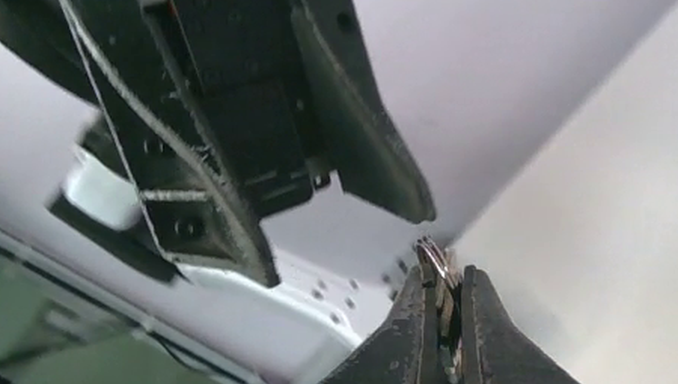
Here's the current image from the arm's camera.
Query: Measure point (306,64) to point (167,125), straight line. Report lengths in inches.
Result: approx 2.4 inches
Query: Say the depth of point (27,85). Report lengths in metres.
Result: About 0.751 metres from the camera.
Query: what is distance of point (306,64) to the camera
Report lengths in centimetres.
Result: I'd say 24.2 centimetres.
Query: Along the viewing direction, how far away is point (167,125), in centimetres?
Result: Depth: 20.4 centimetres.
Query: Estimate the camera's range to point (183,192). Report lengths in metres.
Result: Roughly 0.227 metres.
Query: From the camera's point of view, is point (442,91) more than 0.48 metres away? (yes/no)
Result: Yes
